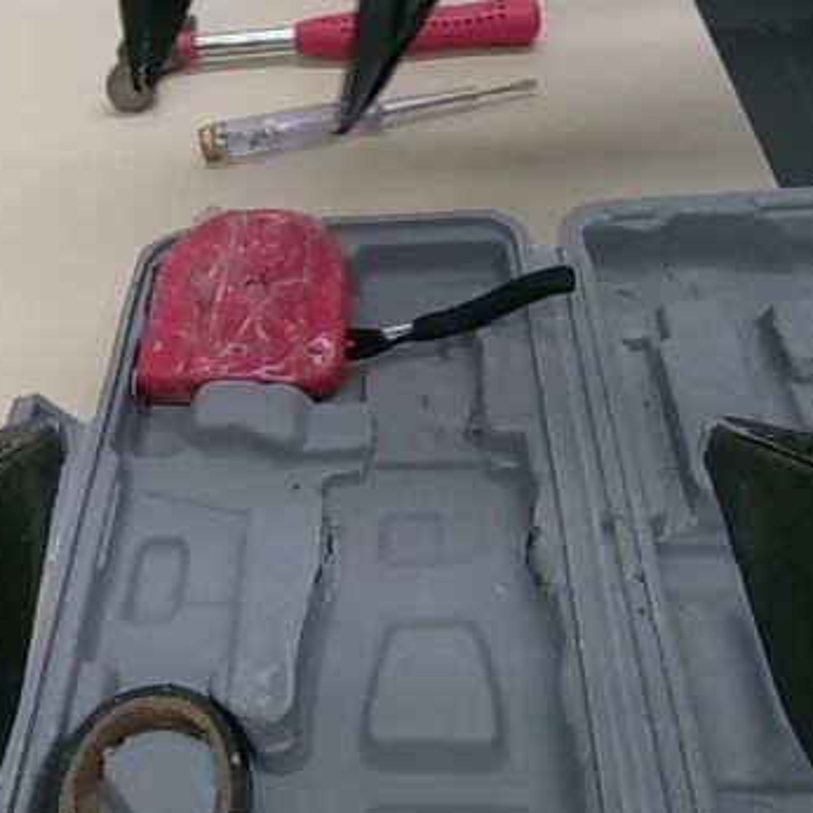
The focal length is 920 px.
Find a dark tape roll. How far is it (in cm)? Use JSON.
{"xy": [153, 708], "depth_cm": 19.4}
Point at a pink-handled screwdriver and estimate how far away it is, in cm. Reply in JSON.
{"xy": [504, 22], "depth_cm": 36.7}
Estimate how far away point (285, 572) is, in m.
0.21
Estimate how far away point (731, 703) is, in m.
0.18
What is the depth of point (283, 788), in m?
0.18
